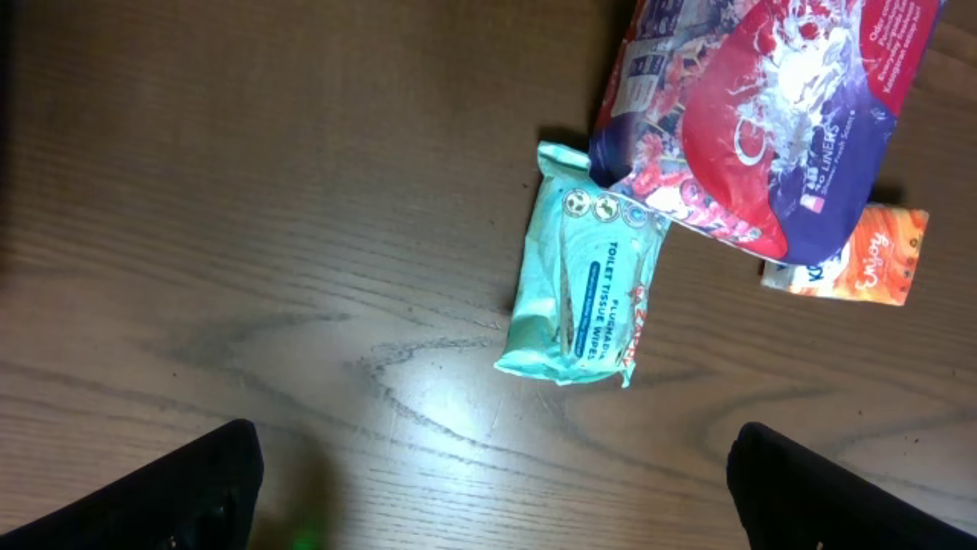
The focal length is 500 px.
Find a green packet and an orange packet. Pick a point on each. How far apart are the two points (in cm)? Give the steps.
Green packet: at (596, 236), depth ≈ 24.6 cm
Orange packet: at (866, 274), depth ≈ 26.4 cm
Gap across the image ≈ 15.1 cm
Depth gap = 26.4 − 24.6 = 1.8 cm
Total distance = √(gap across the image² + depth gap²) = √(15.1² + 1.8²) = 15.2 cm
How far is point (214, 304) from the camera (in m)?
0.275
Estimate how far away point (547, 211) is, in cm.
25.2
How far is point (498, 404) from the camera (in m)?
0.303
